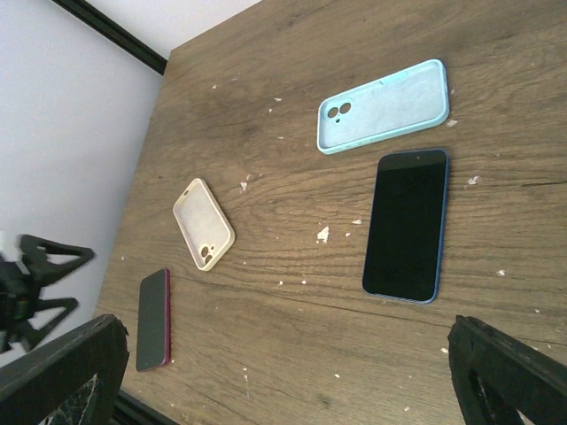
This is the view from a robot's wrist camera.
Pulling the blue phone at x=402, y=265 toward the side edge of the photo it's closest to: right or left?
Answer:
right
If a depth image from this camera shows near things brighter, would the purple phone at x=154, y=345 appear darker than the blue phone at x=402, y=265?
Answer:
yes
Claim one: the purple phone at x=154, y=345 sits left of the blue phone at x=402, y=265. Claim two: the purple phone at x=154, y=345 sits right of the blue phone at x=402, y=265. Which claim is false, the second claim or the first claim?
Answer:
the second claim
